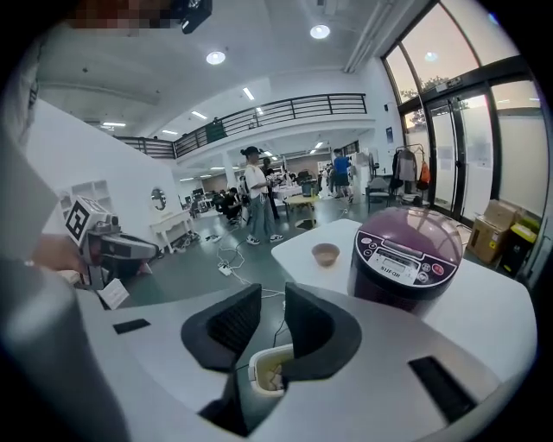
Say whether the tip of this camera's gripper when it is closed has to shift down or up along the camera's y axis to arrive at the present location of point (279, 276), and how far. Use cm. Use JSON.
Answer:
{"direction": "down", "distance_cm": 60.5}

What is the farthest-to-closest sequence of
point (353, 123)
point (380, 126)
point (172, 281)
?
point (353, 123) → point (380, 126) → point (172, 281)

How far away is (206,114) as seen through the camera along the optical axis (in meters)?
4.406

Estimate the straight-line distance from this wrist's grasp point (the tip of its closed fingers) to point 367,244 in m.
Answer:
0.239

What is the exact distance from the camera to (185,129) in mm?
4888

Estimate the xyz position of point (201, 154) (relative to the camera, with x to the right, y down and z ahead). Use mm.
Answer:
(-2818, -2563, 4354)

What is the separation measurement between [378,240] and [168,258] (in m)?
3.282

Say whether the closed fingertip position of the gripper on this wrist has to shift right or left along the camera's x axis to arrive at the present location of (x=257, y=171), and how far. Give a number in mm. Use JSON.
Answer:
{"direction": "left", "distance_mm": 258}

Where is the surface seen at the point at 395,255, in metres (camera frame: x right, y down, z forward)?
(0.216, 0.062, 0.183)

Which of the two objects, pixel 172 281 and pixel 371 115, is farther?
pixel 371 115

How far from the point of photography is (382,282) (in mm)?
169

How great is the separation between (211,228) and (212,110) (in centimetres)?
494.5

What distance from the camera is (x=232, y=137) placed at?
3.924 meters

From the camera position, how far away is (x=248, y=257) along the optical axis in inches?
77.18

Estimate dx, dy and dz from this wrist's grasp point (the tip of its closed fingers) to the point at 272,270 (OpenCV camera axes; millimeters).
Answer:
(-24, 577, 1479)

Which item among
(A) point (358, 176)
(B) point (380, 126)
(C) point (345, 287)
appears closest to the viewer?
(C) point (345, 287)

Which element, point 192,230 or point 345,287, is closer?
point 345,287

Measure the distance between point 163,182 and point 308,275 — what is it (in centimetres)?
394.0

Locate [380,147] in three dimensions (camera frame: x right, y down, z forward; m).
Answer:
(3.395, -2.367, 3.222)

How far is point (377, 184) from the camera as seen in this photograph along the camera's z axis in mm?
2607

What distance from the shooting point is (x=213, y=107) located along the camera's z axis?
4.130 meters

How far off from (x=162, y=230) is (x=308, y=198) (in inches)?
116.06

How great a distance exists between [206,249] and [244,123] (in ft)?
14.071

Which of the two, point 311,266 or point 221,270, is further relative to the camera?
point 221,270

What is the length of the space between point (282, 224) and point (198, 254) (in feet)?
6.117

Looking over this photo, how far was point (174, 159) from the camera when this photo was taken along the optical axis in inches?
174.76

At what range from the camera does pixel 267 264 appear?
1.722 meters
